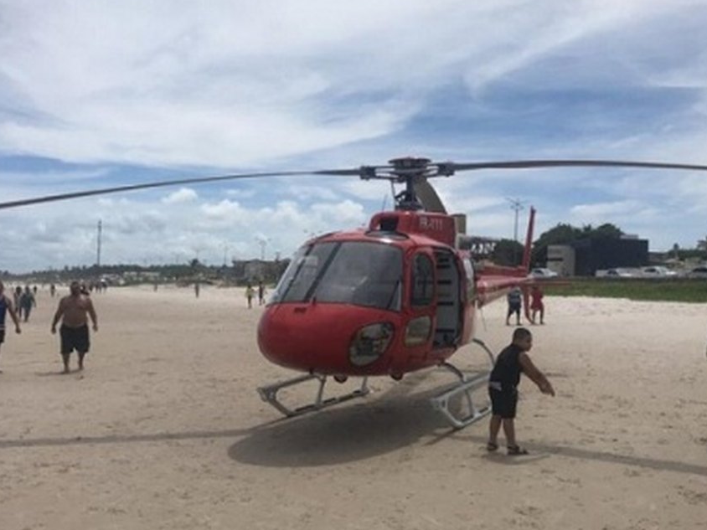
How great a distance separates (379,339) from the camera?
26.0 ft

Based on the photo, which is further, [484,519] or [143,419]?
[143,419]

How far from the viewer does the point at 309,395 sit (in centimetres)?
1130

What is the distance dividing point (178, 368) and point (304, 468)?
827 cm

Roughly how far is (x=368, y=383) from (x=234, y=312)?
32.1m

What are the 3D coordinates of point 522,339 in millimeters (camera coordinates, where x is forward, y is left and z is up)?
(7877, -1708, -755)

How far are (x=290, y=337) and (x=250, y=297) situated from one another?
144 feet

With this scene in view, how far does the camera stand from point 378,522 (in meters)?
5.65

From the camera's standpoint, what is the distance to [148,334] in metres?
25.8

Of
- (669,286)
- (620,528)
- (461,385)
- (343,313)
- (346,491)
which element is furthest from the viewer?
(669,286)

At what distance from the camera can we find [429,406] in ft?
34.7

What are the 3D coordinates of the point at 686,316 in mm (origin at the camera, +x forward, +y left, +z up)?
(28459, -12255, -1883)

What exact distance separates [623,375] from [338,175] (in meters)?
6.23

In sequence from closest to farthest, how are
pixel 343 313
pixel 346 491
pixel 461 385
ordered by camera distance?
pixel 346 491 < pixel 343 313 < pixel 461 385

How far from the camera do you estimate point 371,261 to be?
8.29 m

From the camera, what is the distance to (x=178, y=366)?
15419mm

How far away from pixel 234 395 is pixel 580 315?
73.1 ft

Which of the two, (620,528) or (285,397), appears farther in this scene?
(285,397)

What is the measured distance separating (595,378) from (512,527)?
785 centimetres

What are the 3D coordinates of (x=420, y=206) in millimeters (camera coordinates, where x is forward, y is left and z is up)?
(10762, -929, 807)

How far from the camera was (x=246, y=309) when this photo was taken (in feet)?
159

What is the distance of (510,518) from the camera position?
566 centimetres

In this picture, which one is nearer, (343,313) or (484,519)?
(484,519)
